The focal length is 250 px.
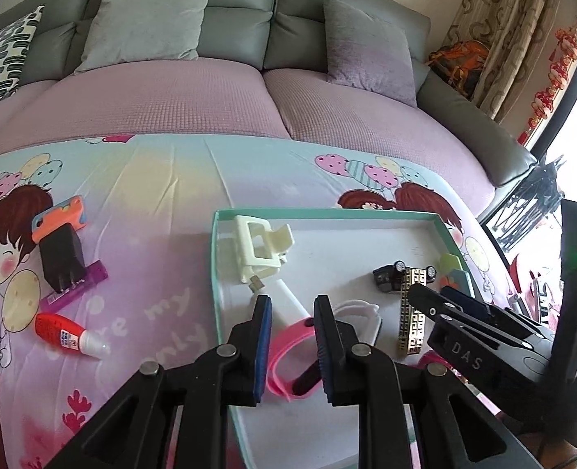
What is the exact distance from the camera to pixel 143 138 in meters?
0.302

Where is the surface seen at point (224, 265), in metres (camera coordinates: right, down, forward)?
(-0.057, 0.027, 0.218)

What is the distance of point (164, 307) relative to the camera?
18.3cm

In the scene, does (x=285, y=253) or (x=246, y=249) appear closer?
(x=246, y=249)

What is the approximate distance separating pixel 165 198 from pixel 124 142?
14.6 centimetres

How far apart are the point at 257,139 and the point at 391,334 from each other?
0.320m

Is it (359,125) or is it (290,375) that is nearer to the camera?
(290,375)

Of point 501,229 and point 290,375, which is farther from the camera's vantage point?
point 501,229

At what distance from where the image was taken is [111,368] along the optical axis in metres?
0.137

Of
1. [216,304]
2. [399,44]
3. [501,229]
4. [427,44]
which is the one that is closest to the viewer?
[216,304]

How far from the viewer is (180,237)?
22.5 centimetres

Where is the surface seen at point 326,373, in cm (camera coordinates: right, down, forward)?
(1.2, 4.6, 7.4)

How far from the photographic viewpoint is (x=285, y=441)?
139 mm

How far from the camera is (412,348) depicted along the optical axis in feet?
0.620

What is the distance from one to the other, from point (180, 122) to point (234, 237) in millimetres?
283

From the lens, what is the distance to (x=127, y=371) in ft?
0.462

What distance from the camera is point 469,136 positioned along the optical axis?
752 mm

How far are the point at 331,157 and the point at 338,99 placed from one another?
1.042 feet

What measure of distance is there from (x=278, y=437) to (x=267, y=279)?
134mm

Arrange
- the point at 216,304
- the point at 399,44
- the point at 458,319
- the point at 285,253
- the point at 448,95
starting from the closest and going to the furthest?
1. the point at 458,319
2. the point at 216,304
3. the point at 285,253
4. the point at 399,44
5. the point at 448,95

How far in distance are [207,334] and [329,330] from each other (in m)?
0.128

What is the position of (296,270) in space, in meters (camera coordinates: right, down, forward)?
(0.008, 0.034, 0.233)

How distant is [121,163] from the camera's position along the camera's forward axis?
26.0 centimetres
